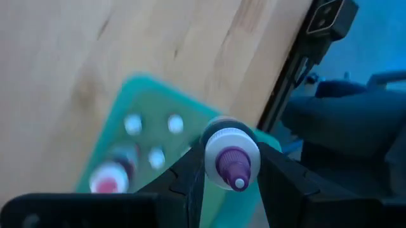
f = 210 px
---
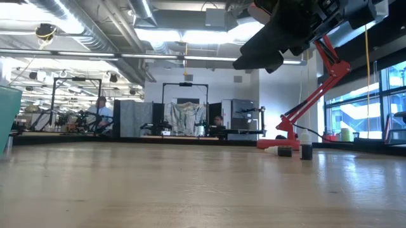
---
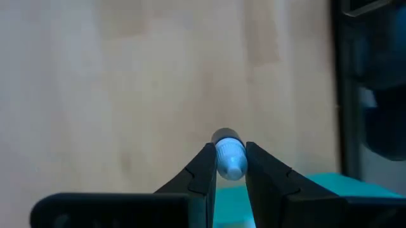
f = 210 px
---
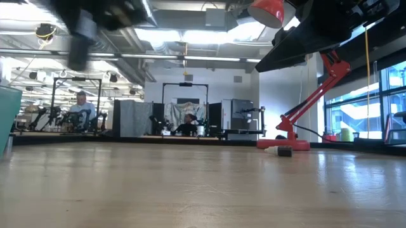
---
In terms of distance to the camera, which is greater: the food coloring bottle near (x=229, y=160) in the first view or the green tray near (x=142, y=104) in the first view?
The green tray is the more distant one.
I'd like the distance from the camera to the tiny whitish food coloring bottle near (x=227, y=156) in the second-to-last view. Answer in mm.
I'd estimate 91 mm.
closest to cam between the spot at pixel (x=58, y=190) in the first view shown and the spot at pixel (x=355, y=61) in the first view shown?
Should be the spot at pixel (x=58, y=190) in the first view shown.
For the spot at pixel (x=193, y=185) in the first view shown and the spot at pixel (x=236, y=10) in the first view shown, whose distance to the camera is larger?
That would be the spot at pixel (x=236, y=10) in the first view shown.
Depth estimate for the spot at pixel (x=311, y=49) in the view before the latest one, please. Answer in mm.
I'd say 212 mm.
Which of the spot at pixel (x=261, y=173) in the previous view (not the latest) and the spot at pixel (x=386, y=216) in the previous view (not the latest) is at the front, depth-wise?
That would be the spot at pixel (x=386, y=216) in the previous view (not the latest).
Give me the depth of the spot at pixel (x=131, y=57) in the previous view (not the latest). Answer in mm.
196 mm.
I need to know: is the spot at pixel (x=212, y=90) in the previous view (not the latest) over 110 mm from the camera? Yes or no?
Yes.
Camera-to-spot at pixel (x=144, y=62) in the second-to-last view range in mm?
Looks like 197 mm.
